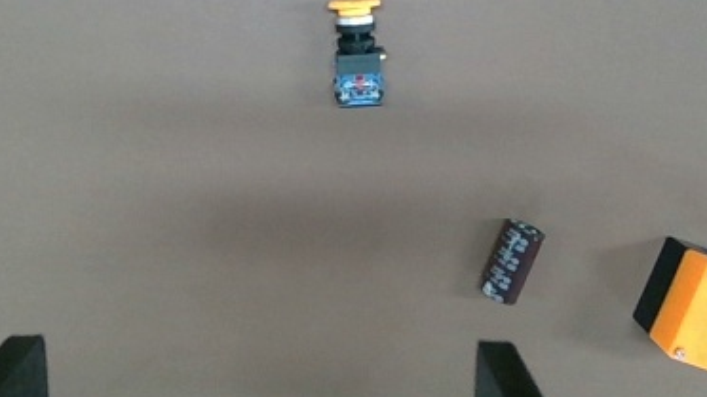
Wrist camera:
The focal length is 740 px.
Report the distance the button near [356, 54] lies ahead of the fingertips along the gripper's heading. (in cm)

38.7 centimetres

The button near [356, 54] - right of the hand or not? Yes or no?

yes

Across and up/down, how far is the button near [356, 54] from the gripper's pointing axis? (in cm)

right by 4.4 centimetres and up by 4.3 centimetres

